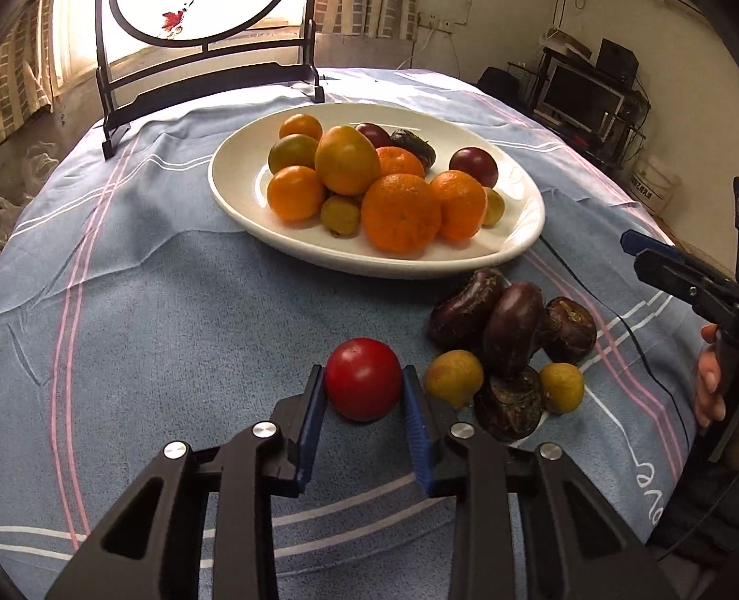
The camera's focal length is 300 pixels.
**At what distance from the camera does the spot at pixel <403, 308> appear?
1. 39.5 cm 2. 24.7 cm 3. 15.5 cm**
3

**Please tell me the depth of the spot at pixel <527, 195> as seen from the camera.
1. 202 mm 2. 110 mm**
1

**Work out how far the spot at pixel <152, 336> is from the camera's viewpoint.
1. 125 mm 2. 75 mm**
1

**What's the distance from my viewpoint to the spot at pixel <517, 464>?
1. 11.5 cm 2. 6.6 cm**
2

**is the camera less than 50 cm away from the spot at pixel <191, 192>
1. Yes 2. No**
1

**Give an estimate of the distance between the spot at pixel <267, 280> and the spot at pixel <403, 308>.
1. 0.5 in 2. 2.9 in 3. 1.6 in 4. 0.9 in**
2

